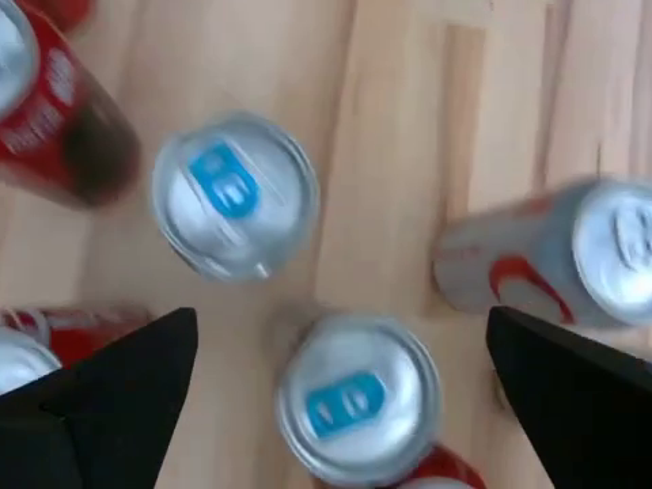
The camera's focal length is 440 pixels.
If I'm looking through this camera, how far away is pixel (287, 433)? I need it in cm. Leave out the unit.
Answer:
13
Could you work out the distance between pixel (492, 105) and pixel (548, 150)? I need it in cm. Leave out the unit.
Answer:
5
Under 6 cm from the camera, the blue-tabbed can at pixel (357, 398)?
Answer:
no
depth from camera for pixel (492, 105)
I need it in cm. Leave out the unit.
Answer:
30
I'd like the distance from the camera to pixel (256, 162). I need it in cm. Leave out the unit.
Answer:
14
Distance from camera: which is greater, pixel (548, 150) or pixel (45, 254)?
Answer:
pixel (548, 150)
